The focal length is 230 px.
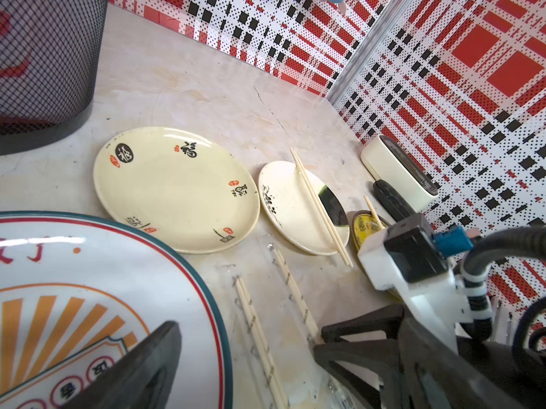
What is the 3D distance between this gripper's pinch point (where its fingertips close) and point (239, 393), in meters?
0.104

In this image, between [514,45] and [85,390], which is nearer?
[85,390]

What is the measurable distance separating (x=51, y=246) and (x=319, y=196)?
0.297 metres

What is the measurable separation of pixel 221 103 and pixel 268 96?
15.7cm

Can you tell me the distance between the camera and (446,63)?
574 mm

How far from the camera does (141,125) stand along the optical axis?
270 millimetres

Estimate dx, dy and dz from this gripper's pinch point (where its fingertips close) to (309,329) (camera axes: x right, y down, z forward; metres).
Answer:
(0.029, 0.062, 0.124)

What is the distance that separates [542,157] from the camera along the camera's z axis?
45.6 cm

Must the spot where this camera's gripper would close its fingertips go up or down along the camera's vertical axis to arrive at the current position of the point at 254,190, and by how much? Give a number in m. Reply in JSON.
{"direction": "up", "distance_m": 0.066}

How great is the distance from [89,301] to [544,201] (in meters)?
0.770

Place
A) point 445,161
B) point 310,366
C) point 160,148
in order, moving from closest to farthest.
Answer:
1. point 310,366
2. point 160,148
3. point 445,161

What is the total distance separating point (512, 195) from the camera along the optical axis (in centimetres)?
49.6

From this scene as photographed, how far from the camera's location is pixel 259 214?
27.9 centimetres

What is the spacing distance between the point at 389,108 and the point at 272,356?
0.737 metres

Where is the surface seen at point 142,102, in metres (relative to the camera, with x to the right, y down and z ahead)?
(-0.158, -0.117, 0.294)

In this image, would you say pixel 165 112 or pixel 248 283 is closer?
pixel 248 283

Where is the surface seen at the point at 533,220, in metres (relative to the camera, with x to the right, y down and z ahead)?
(0.582, 0.033, 0.473)

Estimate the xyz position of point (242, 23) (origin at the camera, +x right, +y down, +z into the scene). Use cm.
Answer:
(-7.0, -40.6, 55.3)

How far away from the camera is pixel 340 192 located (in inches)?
16.70

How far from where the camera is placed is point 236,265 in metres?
0.222

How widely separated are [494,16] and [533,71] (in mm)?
155

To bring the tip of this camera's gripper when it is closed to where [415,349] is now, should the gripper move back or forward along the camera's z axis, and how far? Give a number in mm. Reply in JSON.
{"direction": "back", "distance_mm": 17}

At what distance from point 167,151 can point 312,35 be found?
58.8cm

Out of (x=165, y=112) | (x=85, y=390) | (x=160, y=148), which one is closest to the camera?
(x=85, y=390)

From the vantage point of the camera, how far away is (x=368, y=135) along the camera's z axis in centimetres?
74.9

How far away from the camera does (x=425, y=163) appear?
2.063ft

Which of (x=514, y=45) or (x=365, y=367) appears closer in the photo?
(x=365, y=367)
